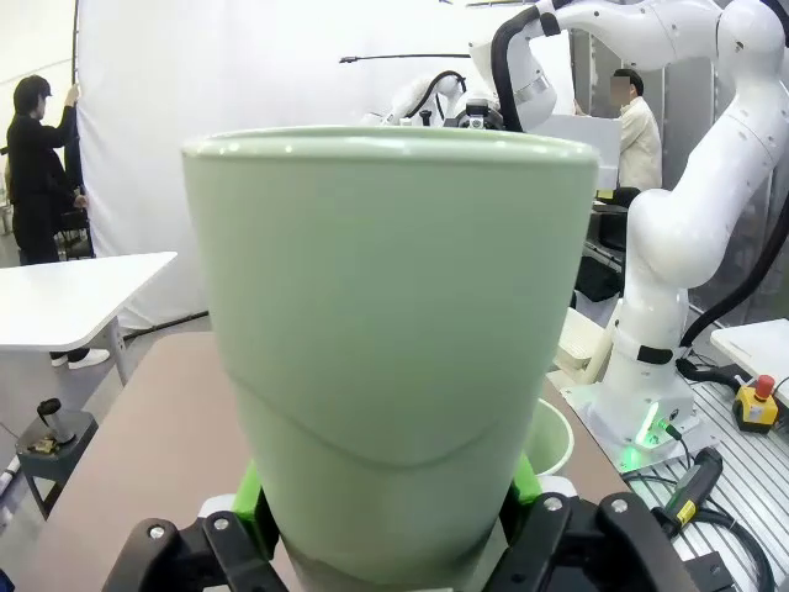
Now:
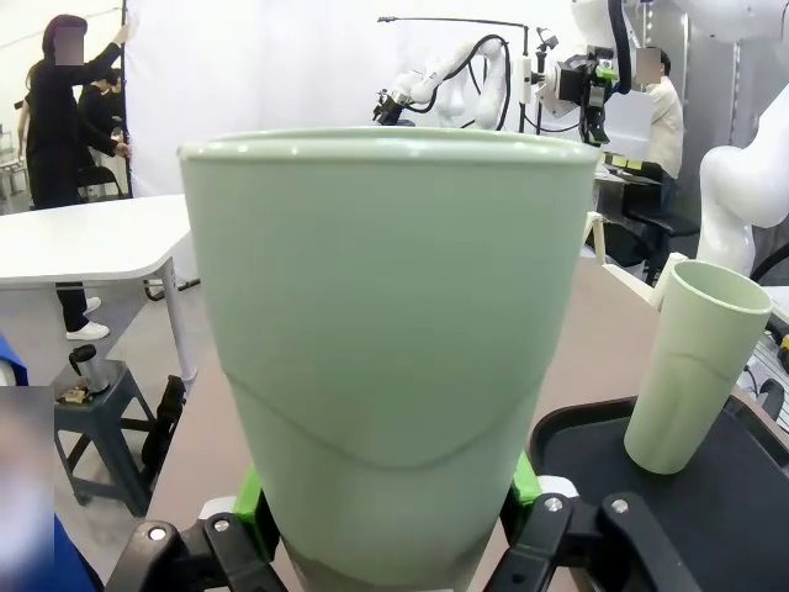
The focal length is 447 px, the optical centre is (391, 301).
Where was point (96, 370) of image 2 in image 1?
[62, 422]
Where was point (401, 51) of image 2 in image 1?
[367, 90]
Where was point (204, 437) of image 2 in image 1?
[72, 516]
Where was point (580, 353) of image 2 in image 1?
hidden
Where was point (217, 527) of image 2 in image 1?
on the gripper
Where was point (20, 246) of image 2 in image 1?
out of view
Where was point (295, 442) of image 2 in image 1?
on the gripper
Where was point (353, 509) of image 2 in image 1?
moved
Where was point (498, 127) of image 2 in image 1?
hidden
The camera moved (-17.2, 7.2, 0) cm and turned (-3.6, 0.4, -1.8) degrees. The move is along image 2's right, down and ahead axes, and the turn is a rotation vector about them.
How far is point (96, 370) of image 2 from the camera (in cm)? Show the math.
Same point in image 1: (62, 422)
Lens distortion: too large to triangulate
Depth by eye ≈ 101.7 cm
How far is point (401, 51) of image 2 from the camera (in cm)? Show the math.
Same point in image 1: (367, 90)
Lens distortion: too large to triangulate
Depth by eye ≈ 228.0 cm
